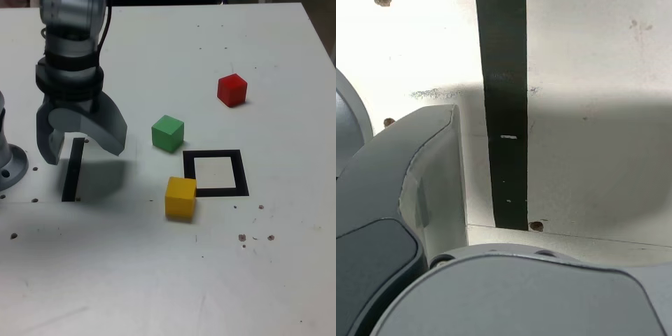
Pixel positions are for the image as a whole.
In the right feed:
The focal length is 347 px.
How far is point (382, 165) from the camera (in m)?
0.09
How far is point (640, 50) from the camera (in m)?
0.14
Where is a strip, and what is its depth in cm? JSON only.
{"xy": [507, 96], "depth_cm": 16.1}
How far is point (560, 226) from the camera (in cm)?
20.1
